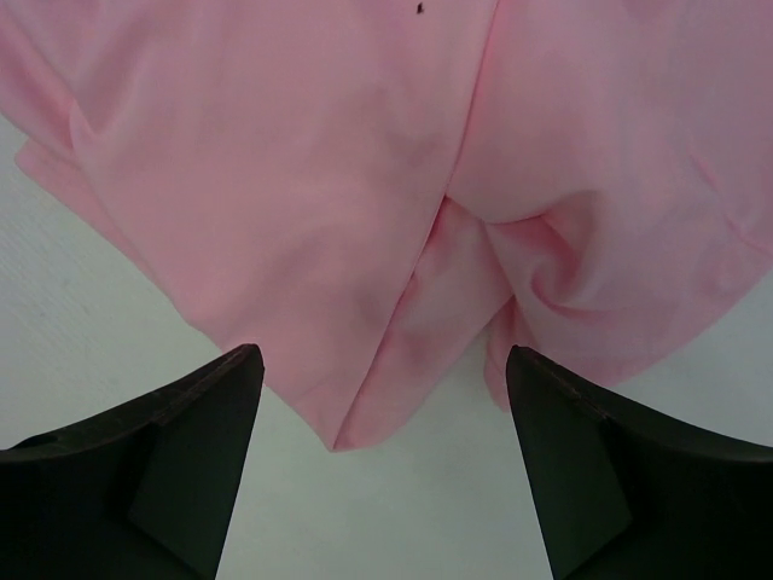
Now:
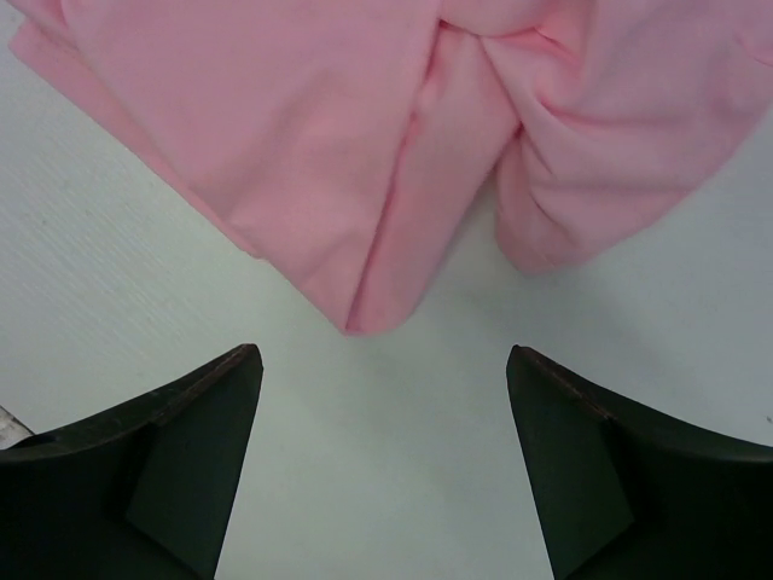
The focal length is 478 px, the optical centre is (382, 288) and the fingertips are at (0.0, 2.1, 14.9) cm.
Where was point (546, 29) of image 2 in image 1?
[550, 220]
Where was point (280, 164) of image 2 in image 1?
[279, 303]
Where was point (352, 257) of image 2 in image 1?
[346, 386]
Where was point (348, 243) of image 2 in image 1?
[342, 375]
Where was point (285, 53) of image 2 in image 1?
[290, 206]
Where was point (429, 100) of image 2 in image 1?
[428, 266]
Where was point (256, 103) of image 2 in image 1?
[258, 249]
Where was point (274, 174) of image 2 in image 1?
[272, 311]
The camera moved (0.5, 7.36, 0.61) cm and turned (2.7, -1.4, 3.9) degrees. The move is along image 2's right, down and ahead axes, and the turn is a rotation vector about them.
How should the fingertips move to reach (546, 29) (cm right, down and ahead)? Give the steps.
Match in image 1: (550, 220)
Lens distortion: small
With the camera's turn undone = (550, 220) rotated by (-2.7, 1.4, -3.9) degrees = (558, 231)
Disparity in y = 231 - 29 = 202 px
Pixels from centre = 231 - 288 = -57 px
Depth = (focal length × move down - pixels from centre × move ahead) / disparity = (478 × 7.36 - (-57) × 0.61) / 202 = (3518.08 - (-34.77)) / 202 = 3552.85 / 202 = 17.6 cm
Right of the camera = (x - centre x) × depth / focal length = (546 - 382) × 17.6 / 478 = 6.0 cm
Down from the camera = (y - centre y) × depth / focal length = (29 - 288) × 17.6 / 478 = -9.5 cm
Offset = (right, down, depth) - fingertips = (6.0, -9.5, 17.6) - (0.0, 2.1, 14.9) = (6.0, -11.6, 2.7) cm
If I closed now, would that point be between the fingertips? no
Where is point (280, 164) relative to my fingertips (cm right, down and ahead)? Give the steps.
Match in image 1: (279, 303)
Lens distortion: small
With the camera's turn undone = (279, 303) rotated by (-2.7, 1.4, -3.9) degrees = (293, 332)
Disparity in y = 332 - 164 = 168 px
Pixels from centre = 332 - 288 = 44 px
Depth = (focal length × move down - pixels from centre × move ahead) / disparity = (478 × 7.36 - 44 × 0.61) / 168 = (3518.08 - 26.84) / 168 = 3491.24 / 168 = 20.8 cm
Right of the camera = (x - centre x) × depth / focal length = (280 - 382) × 20.8 / 478 = -4.4 cm
Down from the camera = (y - centre y) × depth / focal length = (164 - 288) × 20.8 / 478 = -5.4 cm
Offset = (right, down, depth) - fingertips = (-4.4, -5.4, 20.8) - (0.0, 2.1, 14.9) = (-4.4, -7.5, 5.9) cm
If I closed now, would that point be between the fingertips? no
